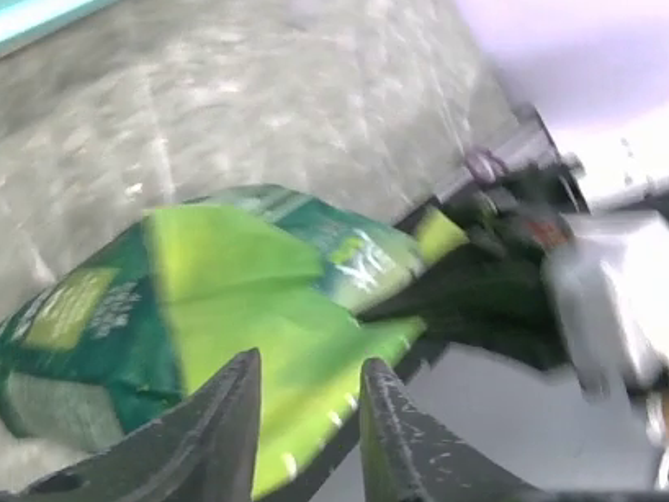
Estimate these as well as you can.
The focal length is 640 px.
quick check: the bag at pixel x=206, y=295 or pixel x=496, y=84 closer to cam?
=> The bag at pixel x=206, y=295 is in front.
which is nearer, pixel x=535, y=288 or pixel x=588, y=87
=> That's pixel x=535, y=288.
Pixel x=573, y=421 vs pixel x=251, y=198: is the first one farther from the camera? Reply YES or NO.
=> YES
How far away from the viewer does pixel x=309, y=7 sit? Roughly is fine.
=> The camera is 24 inches from pixel x=309, y=7.
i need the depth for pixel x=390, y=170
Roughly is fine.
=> It's 24 inches away.
